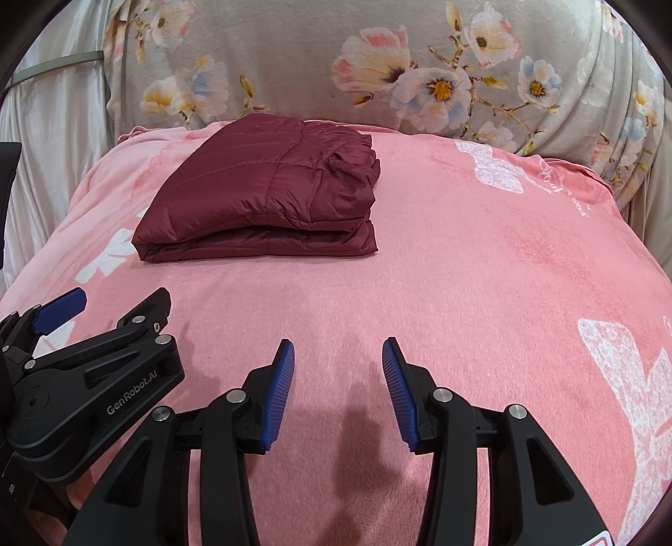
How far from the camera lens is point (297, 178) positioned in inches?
8.25

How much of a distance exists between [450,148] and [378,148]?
19.9 centimetres

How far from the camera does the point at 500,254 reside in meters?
0.24

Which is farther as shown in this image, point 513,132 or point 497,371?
point 513,132

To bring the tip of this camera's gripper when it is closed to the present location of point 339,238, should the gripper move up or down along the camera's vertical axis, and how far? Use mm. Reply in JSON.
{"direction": "up", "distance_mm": 73}

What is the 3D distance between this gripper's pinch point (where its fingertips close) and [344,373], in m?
0.02

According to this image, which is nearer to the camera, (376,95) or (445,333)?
(445,333)

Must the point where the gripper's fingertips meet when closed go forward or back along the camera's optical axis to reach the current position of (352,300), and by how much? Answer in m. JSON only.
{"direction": "forward", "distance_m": 0.060}

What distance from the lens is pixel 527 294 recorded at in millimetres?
190

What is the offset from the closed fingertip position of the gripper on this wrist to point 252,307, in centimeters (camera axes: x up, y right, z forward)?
(1.8, -6.4, 5.6)

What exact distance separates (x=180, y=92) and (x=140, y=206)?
411 millimetres

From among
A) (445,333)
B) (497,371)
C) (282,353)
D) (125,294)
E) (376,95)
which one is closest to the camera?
(282,353)

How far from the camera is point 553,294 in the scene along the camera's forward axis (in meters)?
0.19

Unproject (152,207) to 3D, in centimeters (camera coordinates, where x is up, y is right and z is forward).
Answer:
(7.8, -19.5, 21.5)

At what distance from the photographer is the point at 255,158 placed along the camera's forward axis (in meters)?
0.23

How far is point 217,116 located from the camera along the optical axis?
554mm

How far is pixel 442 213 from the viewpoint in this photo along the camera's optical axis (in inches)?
11.87

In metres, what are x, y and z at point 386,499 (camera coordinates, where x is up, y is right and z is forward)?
(-0.105, 0.023, 0.091)

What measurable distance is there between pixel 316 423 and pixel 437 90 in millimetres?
682

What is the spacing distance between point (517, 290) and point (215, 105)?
76.3 cm

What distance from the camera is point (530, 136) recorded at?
1.638 ft

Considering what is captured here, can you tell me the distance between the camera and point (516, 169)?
49.7cm

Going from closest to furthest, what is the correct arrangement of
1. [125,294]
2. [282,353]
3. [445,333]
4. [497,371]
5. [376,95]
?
1. [282,353]
2. [497,371]
3. [445,333]
4. [125,294]
5. [376,95]

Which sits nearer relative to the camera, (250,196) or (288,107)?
(250,196)

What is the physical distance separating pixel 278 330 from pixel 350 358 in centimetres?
5.2

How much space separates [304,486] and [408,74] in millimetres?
686

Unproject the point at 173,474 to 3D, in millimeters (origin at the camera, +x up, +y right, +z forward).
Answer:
(-53, -45, 45)
